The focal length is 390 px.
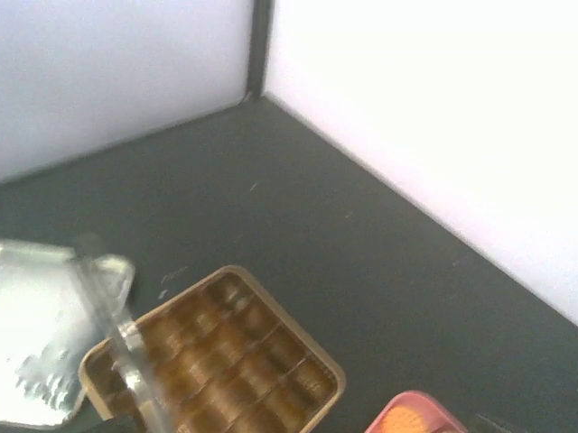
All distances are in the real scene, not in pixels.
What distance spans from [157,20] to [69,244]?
0.378 metres

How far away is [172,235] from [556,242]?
0.518m

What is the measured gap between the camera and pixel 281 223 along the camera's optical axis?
0.572m

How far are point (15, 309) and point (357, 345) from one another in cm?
37.9

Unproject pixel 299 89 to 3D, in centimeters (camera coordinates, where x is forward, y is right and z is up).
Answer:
(76.6, 2.1, 24.8)

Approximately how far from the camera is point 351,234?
0.578 meters

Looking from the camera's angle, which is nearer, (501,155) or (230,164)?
(501,155)

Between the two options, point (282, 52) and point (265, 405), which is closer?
point (265, 405)

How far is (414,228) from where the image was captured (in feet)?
1.994

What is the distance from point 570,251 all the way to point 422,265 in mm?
192

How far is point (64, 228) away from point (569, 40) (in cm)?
64.3

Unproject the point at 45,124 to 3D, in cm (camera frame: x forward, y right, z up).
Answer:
(61.1, -37.8, 14.3)

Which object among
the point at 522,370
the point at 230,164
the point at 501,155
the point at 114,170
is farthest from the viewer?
the point at 230,164

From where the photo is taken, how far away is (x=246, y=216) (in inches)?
22.48

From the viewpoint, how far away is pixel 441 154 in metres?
0.597

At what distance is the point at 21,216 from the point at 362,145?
0.533 meters

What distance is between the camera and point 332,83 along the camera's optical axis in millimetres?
697

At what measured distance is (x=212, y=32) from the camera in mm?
707

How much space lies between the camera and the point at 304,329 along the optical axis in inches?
18.15

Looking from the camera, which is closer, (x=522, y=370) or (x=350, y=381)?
(x=350, y=381)

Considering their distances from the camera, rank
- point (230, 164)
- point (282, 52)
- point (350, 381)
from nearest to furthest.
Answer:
point (350, 381) → point (230, 164) → point (282, 52)

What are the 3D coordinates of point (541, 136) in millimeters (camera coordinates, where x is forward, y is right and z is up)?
(483, 318, 101)

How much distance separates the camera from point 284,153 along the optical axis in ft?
2.245
